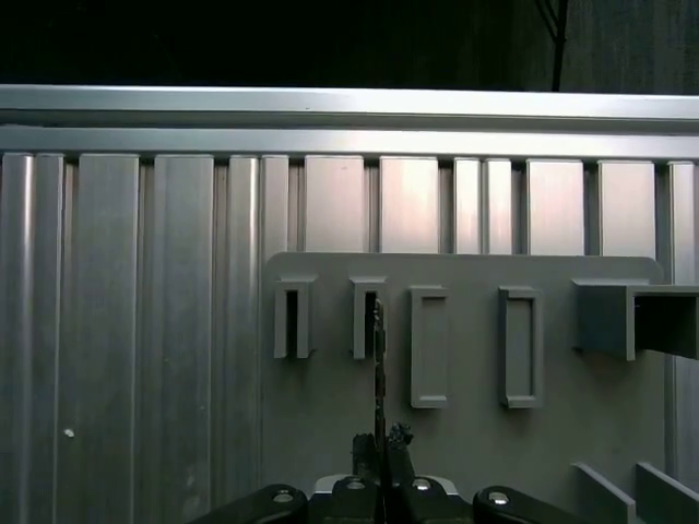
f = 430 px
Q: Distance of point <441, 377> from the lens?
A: 21.4 cm
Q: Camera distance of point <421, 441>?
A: 22.1 cm
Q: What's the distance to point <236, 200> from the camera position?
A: 23.0 cm
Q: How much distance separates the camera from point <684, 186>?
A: 23.5 cm
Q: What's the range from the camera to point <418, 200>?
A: 23.1 cm
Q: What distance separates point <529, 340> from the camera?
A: 21.5 cm
